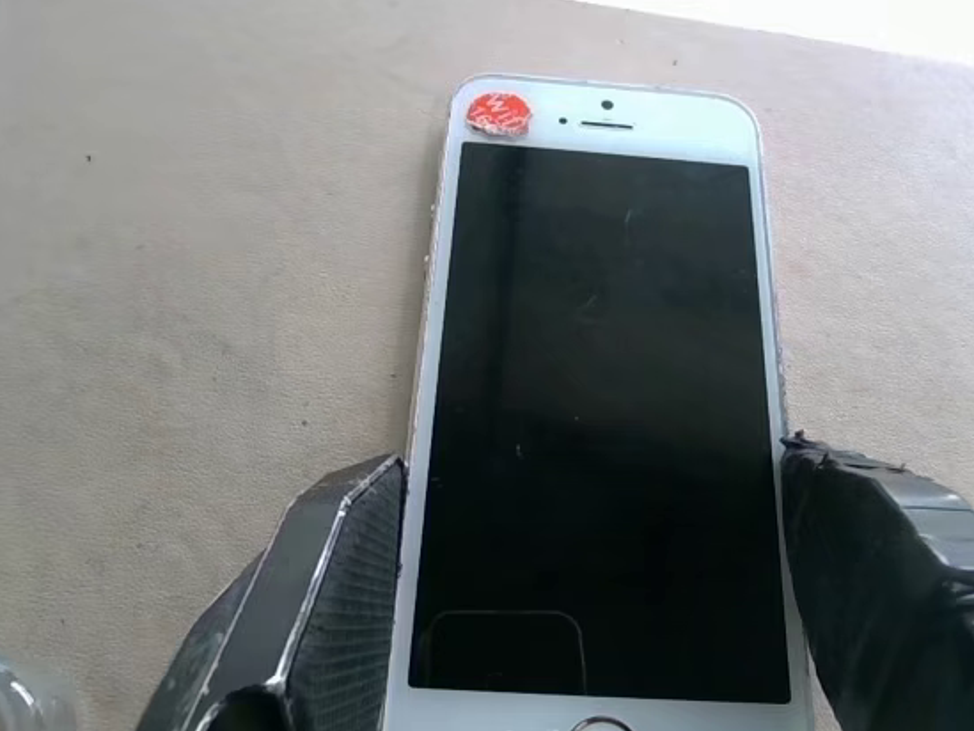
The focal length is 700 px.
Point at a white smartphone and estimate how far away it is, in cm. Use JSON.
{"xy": [598, 668], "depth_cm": 9.0}
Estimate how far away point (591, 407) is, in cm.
10.4
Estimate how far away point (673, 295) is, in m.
0.114
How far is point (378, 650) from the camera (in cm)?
8.4
